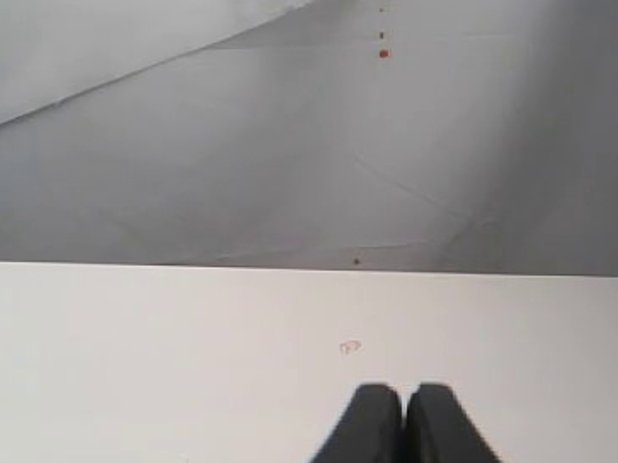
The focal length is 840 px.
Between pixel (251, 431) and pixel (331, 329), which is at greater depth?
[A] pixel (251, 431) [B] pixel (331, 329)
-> B
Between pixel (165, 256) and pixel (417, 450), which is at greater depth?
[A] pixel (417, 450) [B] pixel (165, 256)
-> B
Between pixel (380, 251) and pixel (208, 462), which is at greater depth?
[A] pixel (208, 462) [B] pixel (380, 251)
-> B
